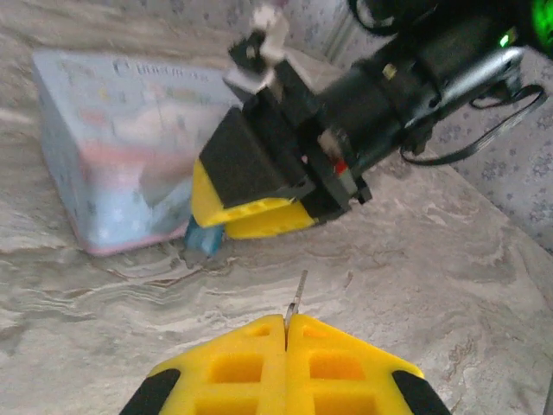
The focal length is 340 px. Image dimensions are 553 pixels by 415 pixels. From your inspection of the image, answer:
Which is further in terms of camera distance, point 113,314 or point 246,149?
point 113,314

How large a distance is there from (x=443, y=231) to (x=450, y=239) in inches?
0.58

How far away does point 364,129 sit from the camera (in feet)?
0.602

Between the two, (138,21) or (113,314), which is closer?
(113,314)

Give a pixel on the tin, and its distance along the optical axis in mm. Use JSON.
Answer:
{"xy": [104, 147], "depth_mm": 193}

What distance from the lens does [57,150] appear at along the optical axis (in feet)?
0.708

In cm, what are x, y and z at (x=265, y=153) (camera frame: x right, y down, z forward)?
(-0.8, -2.8, 17.7)

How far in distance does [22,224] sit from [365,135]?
8.75 inches

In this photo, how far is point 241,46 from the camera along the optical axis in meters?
0.225

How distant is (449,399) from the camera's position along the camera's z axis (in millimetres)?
273

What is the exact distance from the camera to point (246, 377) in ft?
0.238

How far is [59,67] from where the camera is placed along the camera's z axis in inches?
8.69

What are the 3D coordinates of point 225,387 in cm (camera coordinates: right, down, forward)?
(-1.0, 3.1, 5.9)

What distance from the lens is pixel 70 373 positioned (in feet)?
0.578

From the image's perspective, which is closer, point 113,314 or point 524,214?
point 113,314

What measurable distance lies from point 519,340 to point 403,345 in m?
0.181

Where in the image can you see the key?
(298, 292)

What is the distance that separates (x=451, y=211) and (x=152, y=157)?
47.3cm

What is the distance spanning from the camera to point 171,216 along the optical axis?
23.8 centimetres
